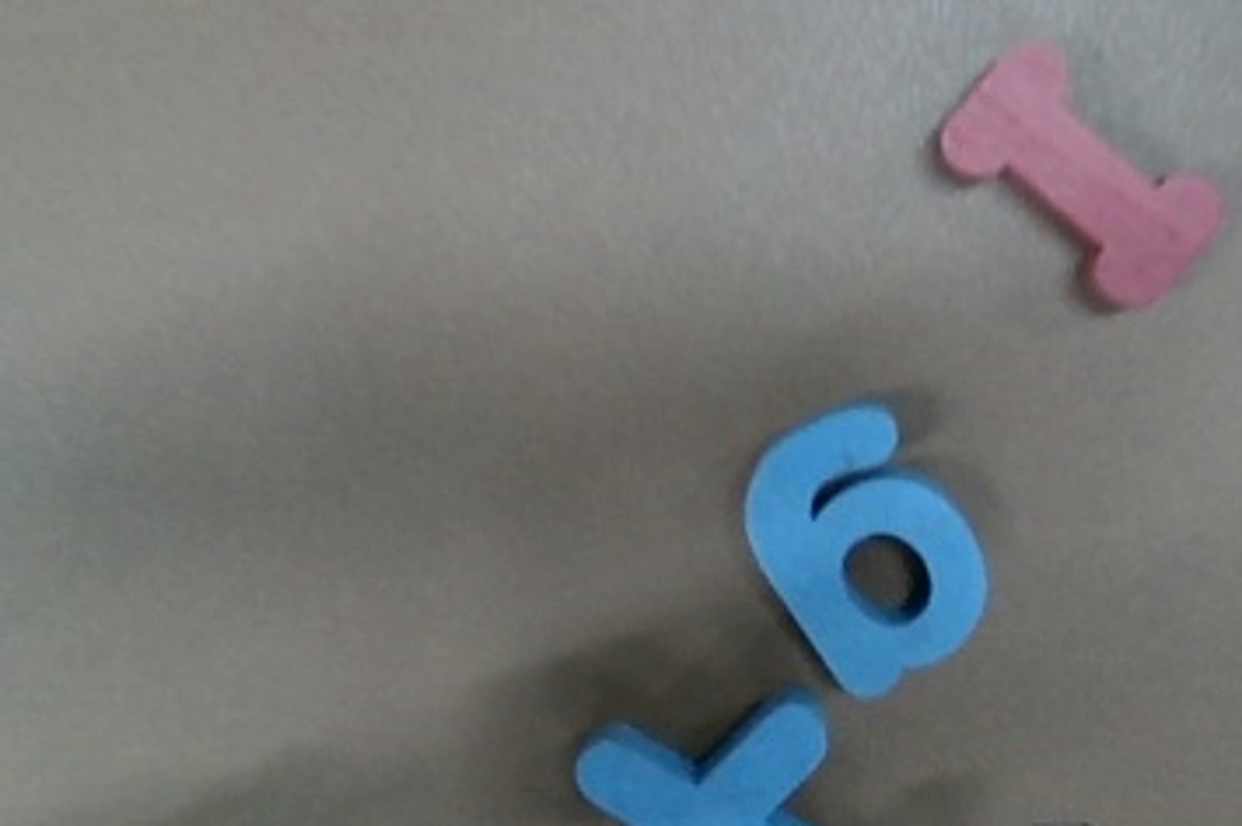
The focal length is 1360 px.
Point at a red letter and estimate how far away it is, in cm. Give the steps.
Location: (1082, 176)
Endpoints: (974, 87), (1185, 271)
Apparent span = sqrt((1185 - 974)^2 + (271 - 87)^2) = 280 px
True span: about 3.2 cm
Distance = focal length * true span / apparent span = 1360 * 3.2 / 280 = 15.5 cm
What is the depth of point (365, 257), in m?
0.168
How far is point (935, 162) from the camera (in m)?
0.164
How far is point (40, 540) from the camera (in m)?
0.174
